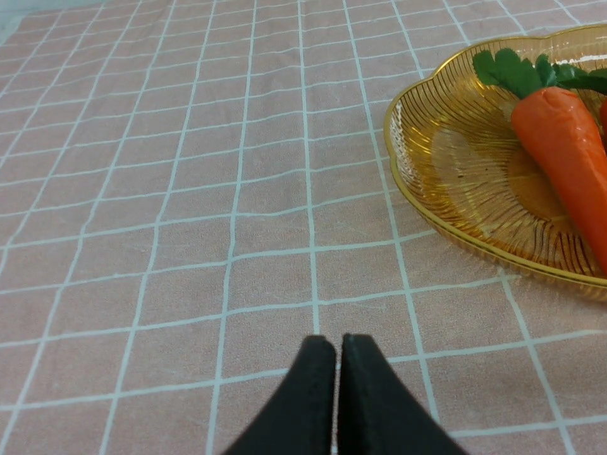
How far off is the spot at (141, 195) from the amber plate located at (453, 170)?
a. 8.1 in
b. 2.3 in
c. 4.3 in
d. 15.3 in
a. 8.1 in
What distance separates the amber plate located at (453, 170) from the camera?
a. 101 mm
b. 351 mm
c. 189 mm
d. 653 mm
b. 351 mm
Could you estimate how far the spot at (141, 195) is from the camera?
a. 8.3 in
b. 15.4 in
b. 15.4 in
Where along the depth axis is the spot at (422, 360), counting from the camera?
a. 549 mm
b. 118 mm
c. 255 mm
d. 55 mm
c. 255 mm
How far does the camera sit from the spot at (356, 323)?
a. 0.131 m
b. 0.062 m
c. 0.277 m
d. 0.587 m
c. 0.277 m
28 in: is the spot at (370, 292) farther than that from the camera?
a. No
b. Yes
a. No
